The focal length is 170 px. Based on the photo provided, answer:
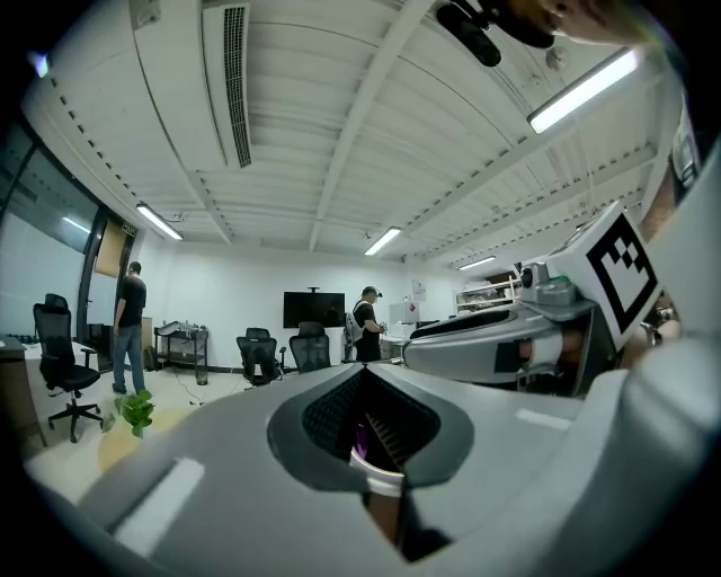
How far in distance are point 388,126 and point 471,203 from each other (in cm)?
154.2

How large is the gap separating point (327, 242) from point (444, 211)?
6.048 ft

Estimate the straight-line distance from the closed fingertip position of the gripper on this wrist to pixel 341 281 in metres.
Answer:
3.758

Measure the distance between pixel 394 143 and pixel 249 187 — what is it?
1.714 meters

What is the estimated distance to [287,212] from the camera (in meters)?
2.126

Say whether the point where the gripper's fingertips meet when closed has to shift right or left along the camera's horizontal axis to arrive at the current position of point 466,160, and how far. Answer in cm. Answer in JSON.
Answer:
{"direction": "right", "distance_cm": 118.1}

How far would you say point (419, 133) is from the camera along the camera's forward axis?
129.8cm

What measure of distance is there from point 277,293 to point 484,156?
402.6cm

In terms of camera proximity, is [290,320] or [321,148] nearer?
[321,148]

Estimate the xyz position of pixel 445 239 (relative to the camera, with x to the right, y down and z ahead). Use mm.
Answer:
(1478, -698, 2749)

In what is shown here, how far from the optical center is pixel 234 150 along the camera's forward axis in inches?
44.03

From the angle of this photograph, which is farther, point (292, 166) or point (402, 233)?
point (402, 233)

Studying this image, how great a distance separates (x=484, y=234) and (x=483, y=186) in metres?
0.993

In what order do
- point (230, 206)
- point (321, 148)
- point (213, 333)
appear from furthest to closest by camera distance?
point (213, 333), point (230, 206), point (321, 148)

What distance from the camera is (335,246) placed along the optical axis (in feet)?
9.338

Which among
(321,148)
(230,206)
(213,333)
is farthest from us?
(213,333)

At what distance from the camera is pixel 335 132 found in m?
1.290

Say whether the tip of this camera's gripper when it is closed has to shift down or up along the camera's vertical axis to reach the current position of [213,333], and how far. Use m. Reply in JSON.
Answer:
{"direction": "down", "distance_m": 0.955}

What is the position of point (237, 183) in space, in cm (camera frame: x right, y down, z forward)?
(-146.6, -114.7, 160.9)

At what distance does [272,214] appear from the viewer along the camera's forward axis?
2123 millimetres

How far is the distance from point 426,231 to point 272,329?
3368 mm

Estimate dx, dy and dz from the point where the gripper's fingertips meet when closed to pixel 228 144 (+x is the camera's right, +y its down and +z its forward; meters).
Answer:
(-1.189, -1.258, 0.939)

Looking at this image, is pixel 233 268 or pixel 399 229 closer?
pixel 399 229

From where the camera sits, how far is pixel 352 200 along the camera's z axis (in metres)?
2.027

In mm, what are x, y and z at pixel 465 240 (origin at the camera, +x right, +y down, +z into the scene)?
(1840, -681, 2672)

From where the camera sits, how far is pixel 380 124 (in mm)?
1235

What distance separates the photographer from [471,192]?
5.832ft
